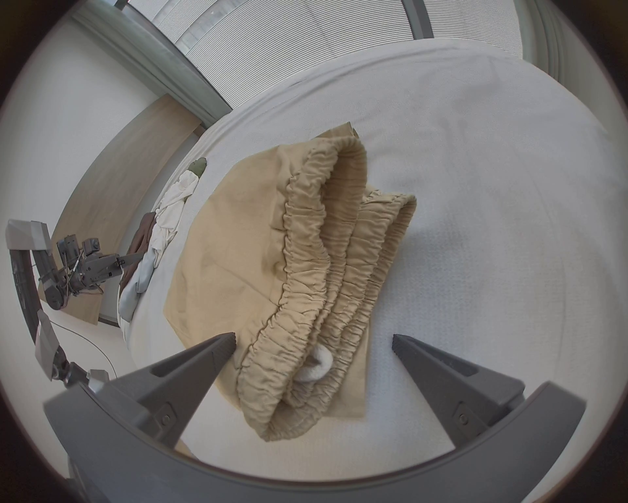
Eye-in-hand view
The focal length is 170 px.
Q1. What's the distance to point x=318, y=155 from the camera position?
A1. approximately 6.8 cm

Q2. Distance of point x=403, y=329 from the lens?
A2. approximately 8.6 cm

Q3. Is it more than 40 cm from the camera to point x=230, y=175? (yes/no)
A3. no

